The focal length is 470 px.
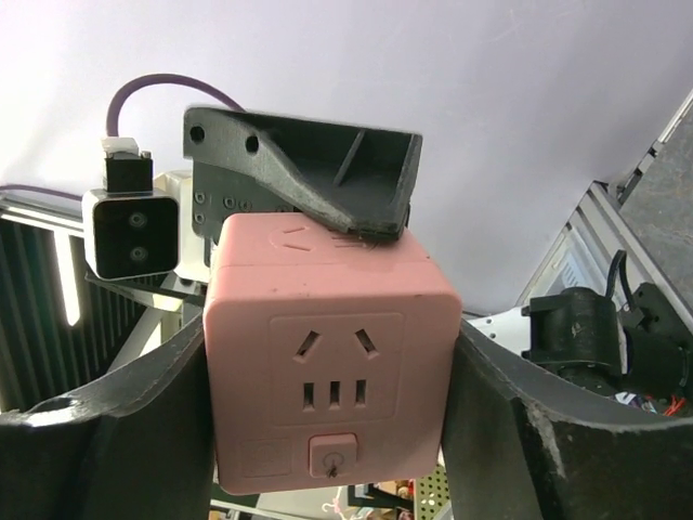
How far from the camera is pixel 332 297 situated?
103 mm

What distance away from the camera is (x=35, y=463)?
0.050 meters

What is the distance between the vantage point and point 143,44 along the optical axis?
2.041 ft

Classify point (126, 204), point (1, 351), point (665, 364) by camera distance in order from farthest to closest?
1. point (1, 351)
2. point (665, 364)
3. point (126, 204)

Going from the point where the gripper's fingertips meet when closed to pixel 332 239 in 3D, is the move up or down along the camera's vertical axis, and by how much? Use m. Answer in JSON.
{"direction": "up", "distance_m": 0.023}

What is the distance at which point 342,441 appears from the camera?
11.6 cm

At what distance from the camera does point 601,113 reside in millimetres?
624

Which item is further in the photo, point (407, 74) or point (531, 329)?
point (407, 74)

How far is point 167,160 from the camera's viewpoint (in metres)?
0.725

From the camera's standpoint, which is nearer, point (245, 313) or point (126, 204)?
point (245, 313)

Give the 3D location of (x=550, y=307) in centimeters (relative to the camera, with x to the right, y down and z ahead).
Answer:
(18.9, 4.4, 43.5)

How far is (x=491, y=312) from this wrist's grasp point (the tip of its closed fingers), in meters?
0.757

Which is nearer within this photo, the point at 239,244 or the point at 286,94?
the point at 239,244

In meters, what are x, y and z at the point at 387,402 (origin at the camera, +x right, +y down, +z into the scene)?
(0.010, 0.035, 0.115)

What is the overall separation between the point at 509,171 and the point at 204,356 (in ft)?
2.151

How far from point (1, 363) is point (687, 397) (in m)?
3.620

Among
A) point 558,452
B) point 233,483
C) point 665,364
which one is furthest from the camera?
point 665,364

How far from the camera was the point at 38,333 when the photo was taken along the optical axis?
321.3 cm

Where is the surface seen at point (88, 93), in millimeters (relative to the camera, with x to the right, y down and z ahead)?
(-376, -242, 670)

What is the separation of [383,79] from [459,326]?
0.571 meters

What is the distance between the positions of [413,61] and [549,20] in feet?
0.546

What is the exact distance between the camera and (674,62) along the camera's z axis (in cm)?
57.9

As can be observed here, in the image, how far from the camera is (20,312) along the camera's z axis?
299.5 cm

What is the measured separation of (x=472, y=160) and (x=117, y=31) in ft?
1.700

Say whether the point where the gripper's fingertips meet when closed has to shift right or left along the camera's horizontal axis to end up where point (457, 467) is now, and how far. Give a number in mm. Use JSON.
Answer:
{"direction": "right", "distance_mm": 32}

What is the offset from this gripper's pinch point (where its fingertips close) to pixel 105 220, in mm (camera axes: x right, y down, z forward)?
(-111, -36, 72)
